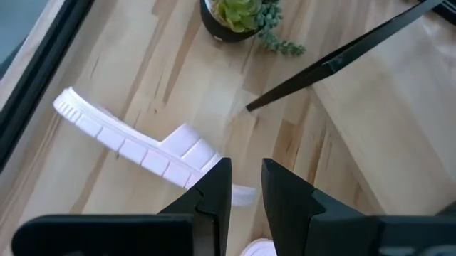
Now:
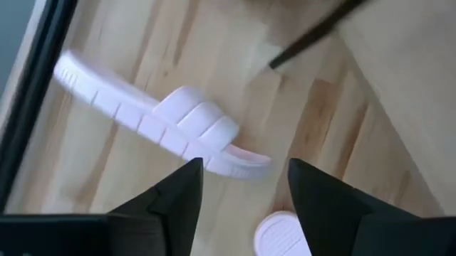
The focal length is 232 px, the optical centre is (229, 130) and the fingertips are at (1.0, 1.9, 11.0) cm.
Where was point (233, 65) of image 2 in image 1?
[215, 107]
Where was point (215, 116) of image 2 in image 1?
[213, 151]
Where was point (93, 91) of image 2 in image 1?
[98, 127]
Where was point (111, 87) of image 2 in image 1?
[116, 123]
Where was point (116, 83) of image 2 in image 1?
[115, 119]
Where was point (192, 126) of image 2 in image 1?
[195, 159]
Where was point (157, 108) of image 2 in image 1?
[162, 143]
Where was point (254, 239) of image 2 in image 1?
out of view
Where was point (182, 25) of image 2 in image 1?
[171, 70]
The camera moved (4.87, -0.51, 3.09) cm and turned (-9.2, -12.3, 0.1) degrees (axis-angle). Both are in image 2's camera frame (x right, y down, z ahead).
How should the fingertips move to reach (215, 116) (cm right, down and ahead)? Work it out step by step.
Same point in image 1: (213, 151)
Lens distortion: small
With the camera's turn undone = (213, 151) rotated by (9.2, 12.3, -0.1) degrees = (263, 114)
Shift in x = 263 - 215 = 48 px
Pixels from centre = 263 - 229 = 34 px
Depth = (focal length × move right - pixels from centre × move ahead) / shift = (232 × 4.87 - 34 × 3.09) / 48 = (1129.84 - 105.06) / 48 = 1024.78 / 48 = 21.3 cm
Right of the camera = (x - centre x) × depth / focal length = (215 - 229) × 21.3 / 232 = -1.3 cm
Down from the camera = (y - centre y) × depth / focal length = (116 - 130) × 21.3 / 232 = -1.3 cm
From the fingertips = (right, down, depth) - fingertips = (-1.3, -1.3, 21.3) - (1.0, 1.9, 11.0) = (-2.3, -3.2, 10.3) cm
Between the fingers? no
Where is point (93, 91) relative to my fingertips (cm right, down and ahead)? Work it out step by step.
Same point in image 1: (98, 127)
Lens distortion: small
With the camera's turn undone = (98, 127) rotated by (9.2, 12.3, -0.1) degrees = (156, 91)
Shift in x = 156 - 93 = 63 px
Pixels from centre = 156 - 229 = -73 px
Depth = (focal length × move right - pixels from centre × move ahead) / shift = (232 × 4.87 - (-73) × 3.09) / 63 = (1129.84 - (-225.57)) / 63 = 1355.41 / 63 = 21.5 cm
Right of the camera ≈ -12.7 cm
Down from the camera ≈ -3.7 cm
From the fingertips = (right, down, depth) - fingertips = (-12.7, -3.7, 21.5) - (1.0, 1.9, 11.0) = (-13.7, -5.6, 10.5) cm
Between the fingers? no
